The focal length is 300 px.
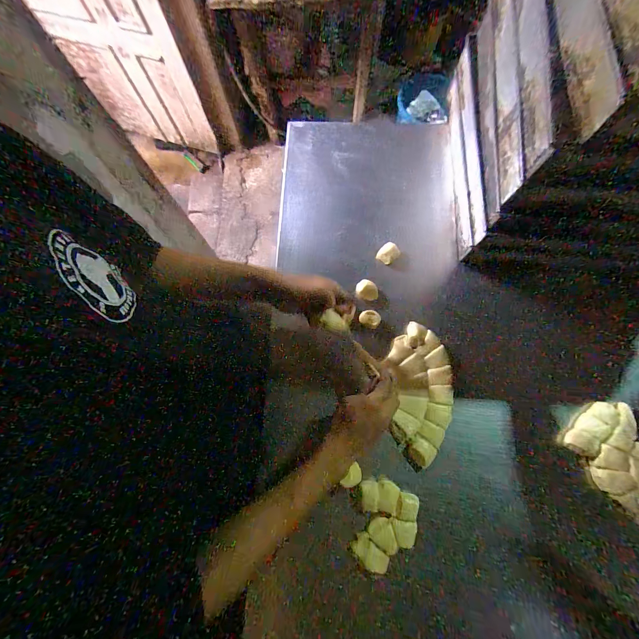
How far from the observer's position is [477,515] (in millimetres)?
482

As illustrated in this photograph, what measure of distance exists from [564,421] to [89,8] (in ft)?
6.645

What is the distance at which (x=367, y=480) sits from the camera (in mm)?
490

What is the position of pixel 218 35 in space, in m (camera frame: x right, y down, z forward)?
(-0.418, -1.177, 1.242)

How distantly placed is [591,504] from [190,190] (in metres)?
2.051

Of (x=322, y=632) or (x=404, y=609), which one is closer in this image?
(x=322, y=632)

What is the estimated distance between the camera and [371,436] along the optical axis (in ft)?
1.538

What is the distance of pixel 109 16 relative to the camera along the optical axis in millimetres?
1183

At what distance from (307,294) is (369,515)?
363mm

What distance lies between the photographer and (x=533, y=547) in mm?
457

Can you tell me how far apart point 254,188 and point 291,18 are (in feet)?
2.446

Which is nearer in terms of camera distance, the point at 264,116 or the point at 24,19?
the point at 24,19

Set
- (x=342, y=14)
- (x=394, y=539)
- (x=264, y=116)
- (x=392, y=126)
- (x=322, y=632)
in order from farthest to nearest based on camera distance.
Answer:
(x=264, y=116), (x=342, y=14), (x=392, y=126), (x=394, y=539), (x=322, y=632)

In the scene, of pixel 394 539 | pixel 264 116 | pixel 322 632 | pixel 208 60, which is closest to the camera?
pixel 322 632

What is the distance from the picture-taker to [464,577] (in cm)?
43.5

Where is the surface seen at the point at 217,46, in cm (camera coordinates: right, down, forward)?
(-43.8, -117.5, 128.8)

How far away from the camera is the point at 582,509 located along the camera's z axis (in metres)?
0.474

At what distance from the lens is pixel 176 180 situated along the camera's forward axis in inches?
77.00

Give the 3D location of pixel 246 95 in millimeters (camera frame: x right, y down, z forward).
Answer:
(-366, -1115, 1495)

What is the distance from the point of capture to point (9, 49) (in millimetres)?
526

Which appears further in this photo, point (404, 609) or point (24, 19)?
point (24, 19)

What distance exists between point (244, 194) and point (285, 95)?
1.696 ft
